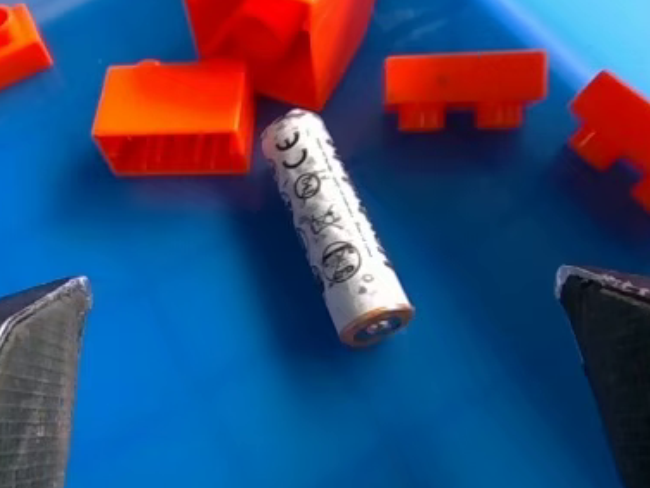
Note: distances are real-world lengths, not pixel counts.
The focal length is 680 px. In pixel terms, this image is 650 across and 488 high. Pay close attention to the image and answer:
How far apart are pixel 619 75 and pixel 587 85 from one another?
0.061 feet

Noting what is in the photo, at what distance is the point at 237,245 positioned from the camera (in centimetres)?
14.5

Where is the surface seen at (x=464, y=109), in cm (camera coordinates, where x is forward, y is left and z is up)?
(15.7, -3.1, 3.0)

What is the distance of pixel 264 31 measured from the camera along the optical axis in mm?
145

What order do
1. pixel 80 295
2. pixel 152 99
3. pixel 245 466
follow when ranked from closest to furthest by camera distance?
pixel 80 295, pixel 245 466, pixel 152 99

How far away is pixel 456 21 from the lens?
0.172 meters

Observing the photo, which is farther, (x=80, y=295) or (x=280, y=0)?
(x=280, y=0)

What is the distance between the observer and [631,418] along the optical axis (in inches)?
3.38

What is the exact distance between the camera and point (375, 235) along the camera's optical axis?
138mm

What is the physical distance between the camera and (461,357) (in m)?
0.131

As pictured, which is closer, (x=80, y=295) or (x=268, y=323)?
(x=80, y=295)

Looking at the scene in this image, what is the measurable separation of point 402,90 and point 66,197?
78mm

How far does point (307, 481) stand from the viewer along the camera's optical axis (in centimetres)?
12.0

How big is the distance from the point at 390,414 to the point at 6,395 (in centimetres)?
7.6

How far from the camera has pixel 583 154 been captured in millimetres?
152

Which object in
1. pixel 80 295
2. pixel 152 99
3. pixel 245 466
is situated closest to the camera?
pixel 80 295

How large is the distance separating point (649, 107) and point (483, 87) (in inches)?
1.24

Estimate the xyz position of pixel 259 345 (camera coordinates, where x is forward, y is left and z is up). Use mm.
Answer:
(133, 13, -20)

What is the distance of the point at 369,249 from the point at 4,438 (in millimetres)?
80

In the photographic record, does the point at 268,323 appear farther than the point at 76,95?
No

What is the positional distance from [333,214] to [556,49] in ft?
0.237

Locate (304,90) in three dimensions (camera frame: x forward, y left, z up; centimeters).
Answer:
(15.6, 0.5, 3.5)

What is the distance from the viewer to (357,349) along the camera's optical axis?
0.436 feet
